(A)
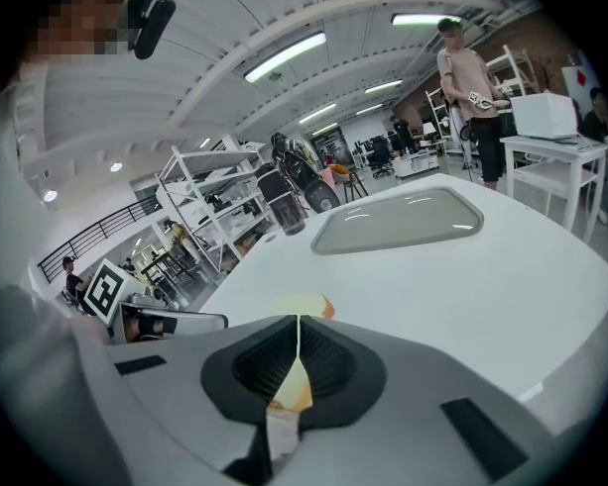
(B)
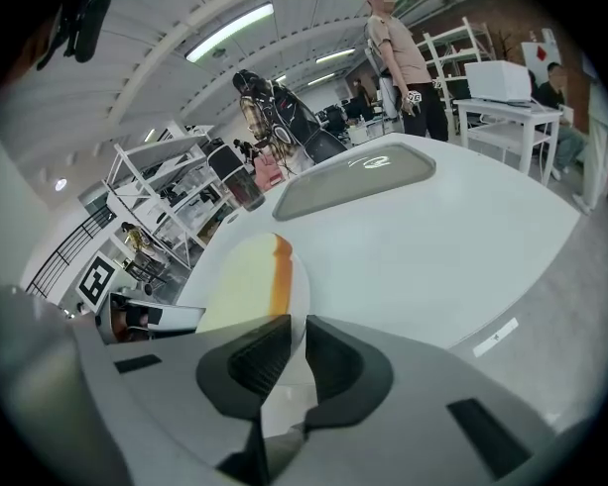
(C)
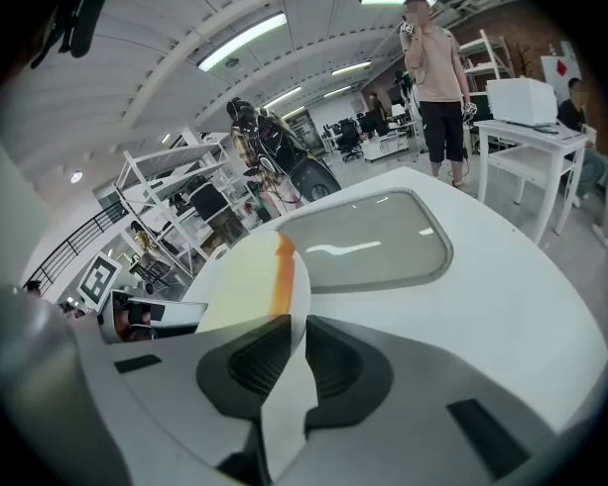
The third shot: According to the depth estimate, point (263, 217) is 2.99 metres from the camera.
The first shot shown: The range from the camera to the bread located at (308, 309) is 0.18 metres.
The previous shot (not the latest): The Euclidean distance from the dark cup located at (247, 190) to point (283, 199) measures 0.15 metres.
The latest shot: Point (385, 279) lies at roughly 0.18 metres from the camera.
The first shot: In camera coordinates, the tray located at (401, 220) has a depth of 0.30 metres.
